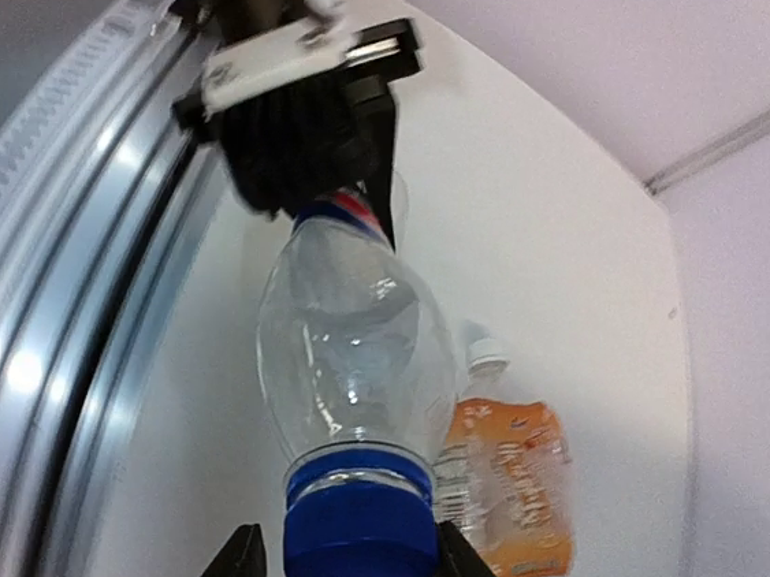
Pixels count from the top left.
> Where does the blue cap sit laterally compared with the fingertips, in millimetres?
2 millimetres to the right
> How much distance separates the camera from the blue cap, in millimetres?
About 76 millimetres
